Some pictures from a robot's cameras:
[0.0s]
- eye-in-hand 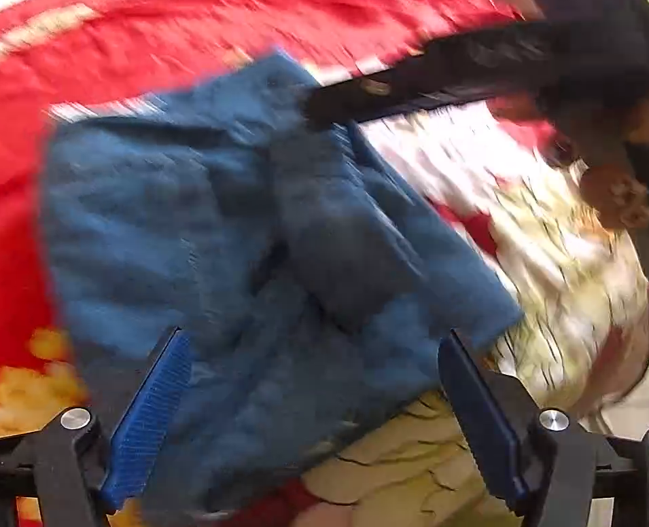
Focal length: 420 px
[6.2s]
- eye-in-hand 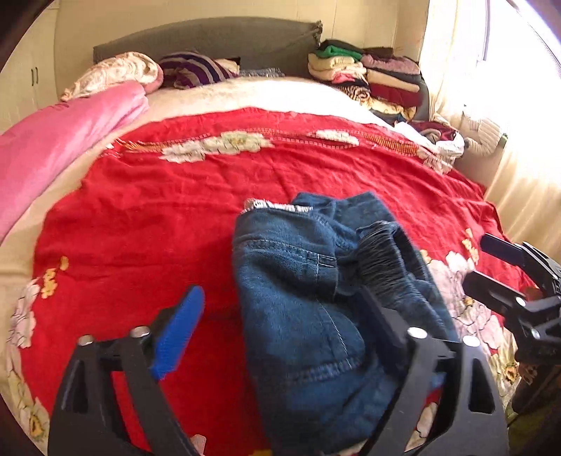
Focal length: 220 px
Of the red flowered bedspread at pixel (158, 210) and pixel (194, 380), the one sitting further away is the red flowered bedspread at pixel (158, 210).
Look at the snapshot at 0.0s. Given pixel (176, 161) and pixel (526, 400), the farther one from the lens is pixel (176, 161).
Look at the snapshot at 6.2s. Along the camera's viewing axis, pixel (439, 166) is 403 millimetres out.
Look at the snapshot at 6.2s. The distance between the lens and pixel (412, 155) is 427 millimetres.
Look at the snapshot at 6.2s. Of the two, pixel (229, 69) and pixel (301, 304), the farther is pixel (229, 69).
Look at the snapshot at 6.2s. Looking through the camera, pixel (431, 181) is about 336 millimetres away.
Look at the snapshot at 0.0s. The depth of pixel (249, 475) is 135 millimetres.
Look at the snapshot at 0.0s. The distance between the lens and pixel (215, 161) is 175 millimetres.
